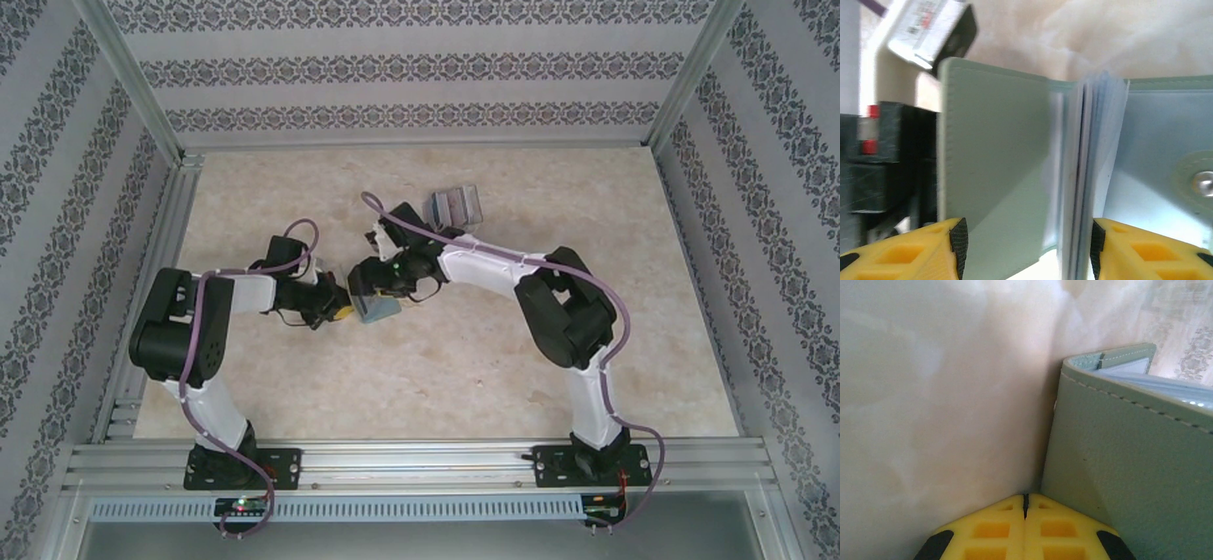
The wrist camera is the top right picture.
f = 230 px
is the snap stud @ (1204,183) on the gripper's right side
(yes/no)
yes

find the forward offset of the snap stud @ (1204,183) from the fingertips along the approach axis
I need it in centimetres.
1.3 cm from the fingertips.

